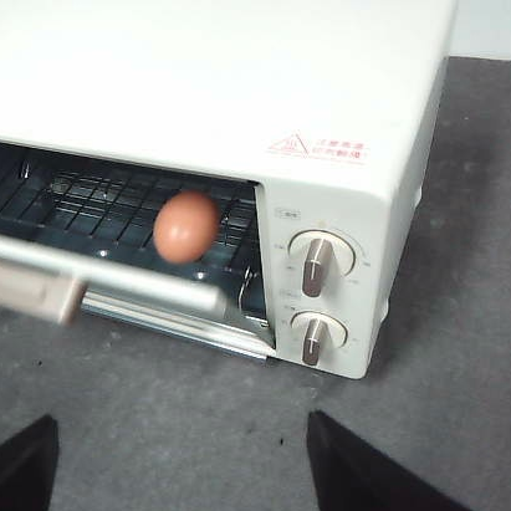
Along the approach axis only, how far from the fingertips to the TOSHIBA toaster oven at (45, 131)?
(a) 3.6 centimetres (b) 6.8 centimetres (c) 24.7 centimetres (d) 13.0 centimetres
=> (c)
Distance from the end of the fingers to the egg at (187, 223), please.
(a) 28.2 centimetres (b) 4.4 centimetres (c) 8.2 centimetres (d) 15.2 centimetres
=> (a)
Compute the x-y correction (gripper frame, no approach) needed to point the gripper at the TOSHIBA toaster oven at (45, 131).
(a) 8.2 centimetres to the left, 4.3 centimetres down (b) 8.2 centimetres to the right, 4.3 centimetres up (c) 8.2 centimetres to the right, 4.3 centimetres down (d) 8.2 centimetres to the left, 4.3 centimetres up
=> (d)
